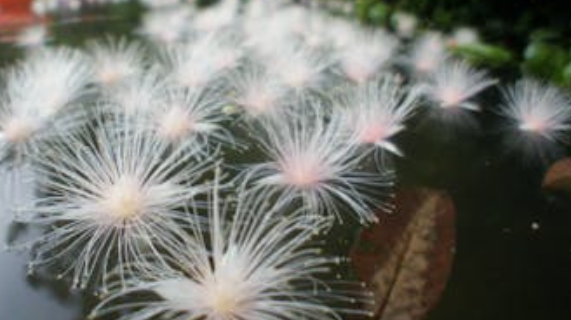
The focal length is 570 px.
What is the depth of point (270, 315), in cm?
14.7
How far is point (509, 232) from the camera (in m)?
0.178
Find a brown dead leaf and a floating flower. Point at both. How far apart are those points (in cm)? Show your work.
Brown dead leaf: pixel (406, 260), depth ≈ 16.4 cm
Floating flower: pixel (112, 199), depth ≈ 18.2 cm
Offset across the image ≈ 8.8 cm
Depth offset = 18.2 - 16.4 = 1.8 cm
Total distance = sqrt(offset across the image^2 + depth offset^2) = sqrt(8.8^2 + 1.8^2) = 9.0 cm
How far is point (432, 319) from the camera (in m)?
0.150
